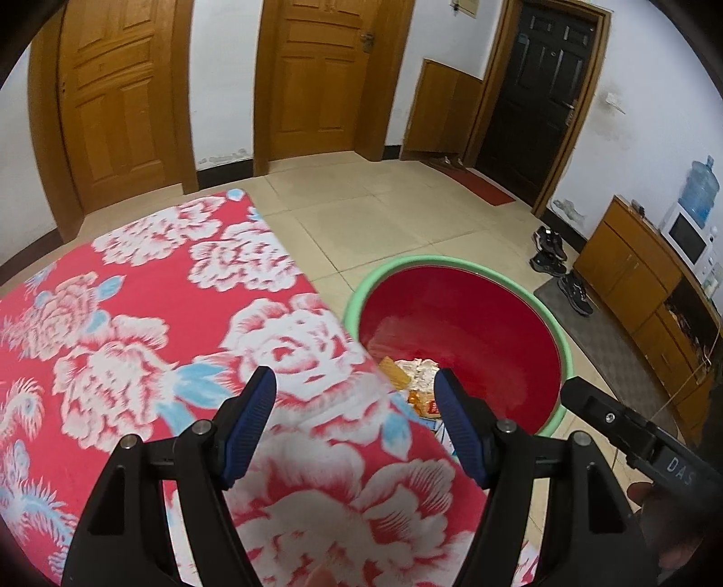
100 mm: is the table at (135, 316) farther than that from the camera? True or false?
True
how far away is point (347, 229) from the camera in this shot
1255 mm
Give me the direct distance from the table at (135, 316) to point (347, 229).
1137 mm
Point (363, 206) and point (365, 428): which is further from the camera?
Point (363, 206)
